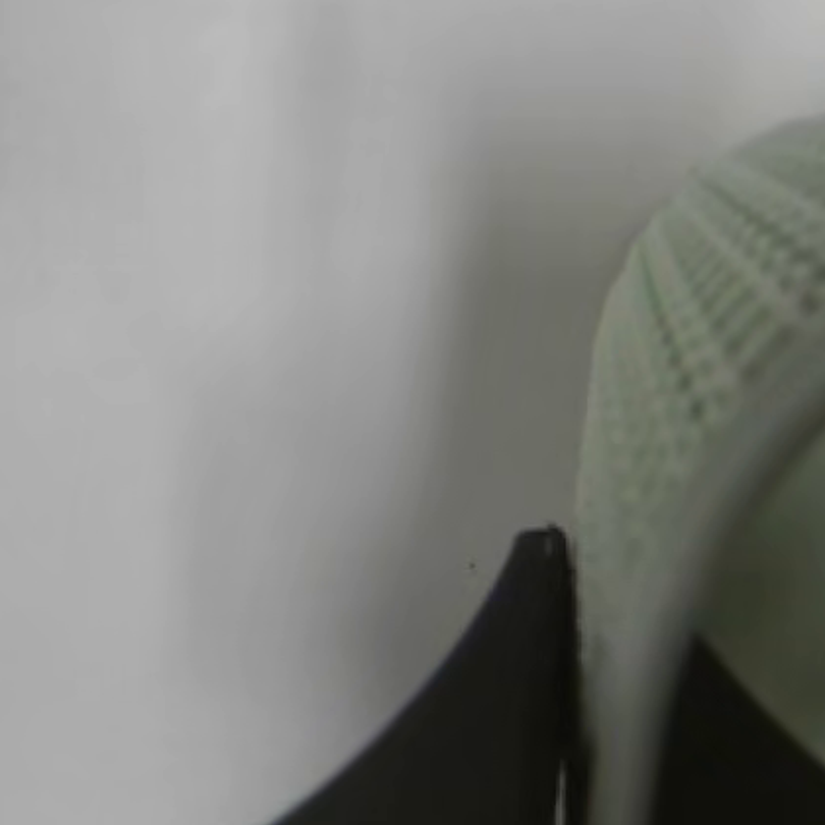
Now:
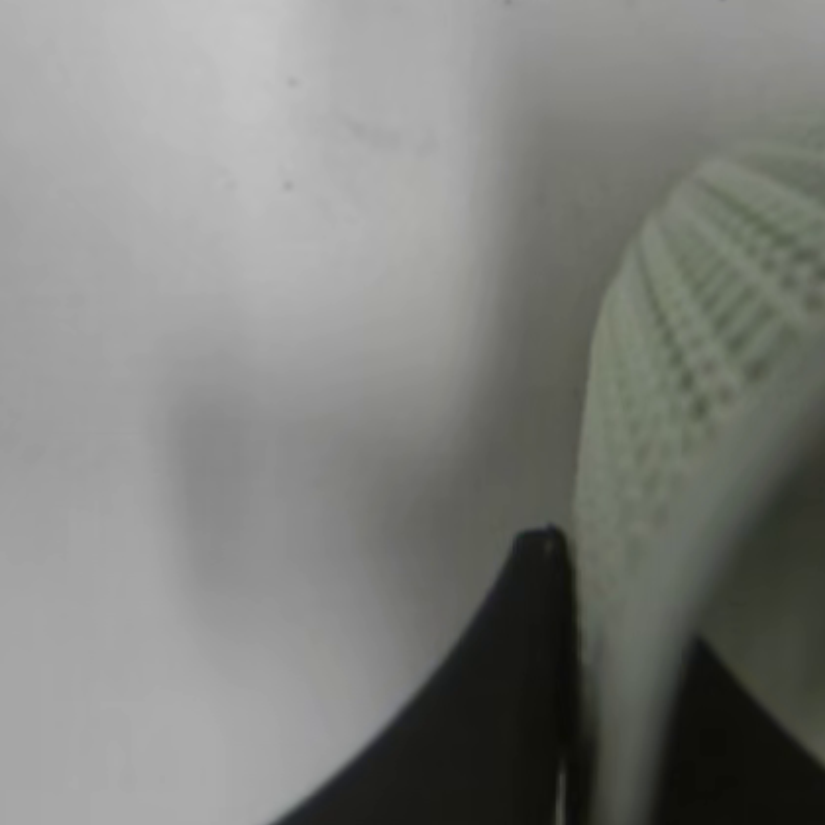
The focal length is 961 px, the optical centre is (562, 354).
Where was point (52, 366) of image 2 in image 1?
[171, 62]
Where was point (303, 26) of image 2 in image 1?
out of view
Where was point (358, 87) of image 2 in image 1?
out of view
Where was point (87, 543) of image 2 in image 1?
[175, 246]
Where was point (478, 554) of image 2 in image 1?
[531, 301]
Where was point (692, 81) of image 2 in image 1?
out of view
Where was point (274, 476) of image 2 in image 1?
[358, 199]
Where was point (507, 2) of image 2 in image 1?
out of view
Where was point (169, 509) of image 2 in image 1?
[258, 221]
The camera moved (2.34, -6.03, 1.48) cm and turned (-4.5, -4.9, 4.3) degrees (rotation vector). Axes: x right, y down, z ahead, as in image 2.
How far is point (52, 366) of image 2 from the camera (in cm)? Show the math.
Match in image 1: (171, 62)
Lens distortion: small
Corrected for the turn = (171, 62) rotated by (4.5, 4.9, -4.3) degrees = (232, 15)
Shift in y = 15 − 366 = -351 px
Pixels from centre = 15 − 354 = -339 px
Depth = (focal length × move down − pixels from centre × move ahead) / shift = (961 × (-6.03) − (-339) × 1.48) / (-351) = (-5794.83 − (-501.72)) / (-351) = -5293.11 / (-351) = 15.1 cm
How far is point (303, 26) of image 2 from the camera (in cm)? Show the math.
Match in image 1: out of view, so can't triangulate
Estimated depth ≈ 13.9 cm
